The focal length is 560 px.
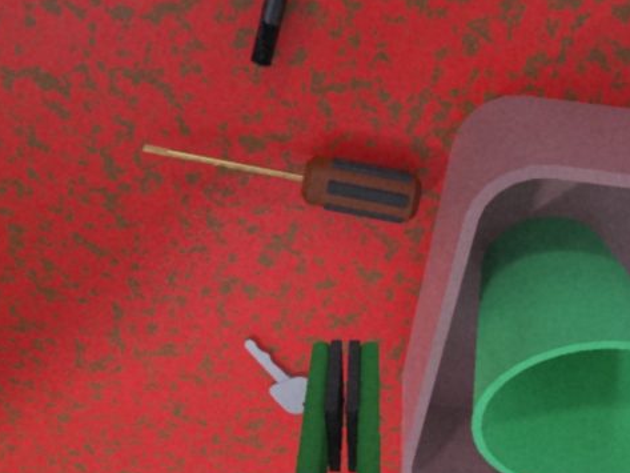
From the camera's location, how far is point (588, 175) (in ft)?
0.53

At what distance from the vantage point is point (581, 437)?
212mm

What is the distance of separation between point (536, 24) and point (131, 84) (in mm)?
154

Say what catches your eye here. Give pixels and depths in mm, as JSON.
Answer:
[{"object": "bolt", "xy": [273, 9], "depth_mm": 190}, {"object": "screwdriver", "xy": [338, 184], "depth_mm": 215}, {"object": "cup", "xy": [581, 393], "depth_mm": 224}, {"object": "key", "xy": [284, 381], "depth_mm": 313}]

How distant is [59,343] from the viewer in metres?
0.32

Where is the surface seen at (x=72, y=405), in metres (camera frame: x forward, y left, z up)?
(0.356, 0.145, -0.101)

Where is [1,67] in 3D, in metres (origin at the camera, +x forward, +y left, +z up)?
(0.229, 0.123, 0.067)

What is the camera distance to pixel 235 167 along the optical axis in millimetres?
227

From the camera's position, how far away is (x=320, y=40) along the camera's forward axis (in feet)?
0.67

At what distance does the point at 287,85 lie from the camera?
216 millimetres

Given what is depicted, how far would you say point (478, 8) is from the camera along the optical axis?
18.9 centimetres

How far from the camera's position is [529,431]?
0.21 m

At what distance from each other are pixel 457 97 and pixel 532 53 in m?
0.03
